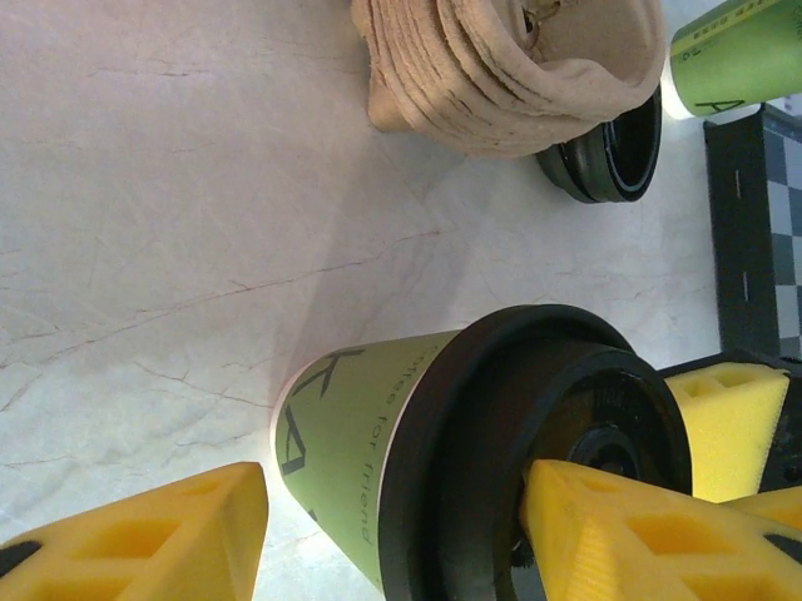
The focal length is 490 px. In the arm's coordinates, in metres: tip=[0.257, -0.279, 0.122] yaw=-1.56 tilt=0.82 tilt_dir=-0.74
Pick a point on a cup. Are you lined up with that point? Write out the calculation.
Cup: pixel (357, 438)
Going straight down, the gripper lands at: (398, 488)
Error right in the picture ≈ 0.006 m (measured in the arm's xy plane; from this camera angle, the point appears left of the landing spot)
Error up in the picture ≈ 0.006 m
Picture right, in the arm's axes = (cos(yaw), sin(yaw)) = (cos(-1.56), sin(-1.56)) = (0.011, -1.000)
Picture up, in the arm's axes = (-sin(yaw), cos(yaw)) = (1.000, 0.011)
Move = error right × picture right + error up × picture up = 0.006 × (0.011, -1.000) + 0.006 × (1.000, 0.011) = (0.006, -0.006) m
New position = tip + move = (0.257, -0.279) + (0.006, -0.006) = (0.263, -0.285) m
Distance to move = √(0.006² + (-0.006)²) = 0.008 m
Lined up (within 0.02 m)? 0.008 < 0.02, so yes
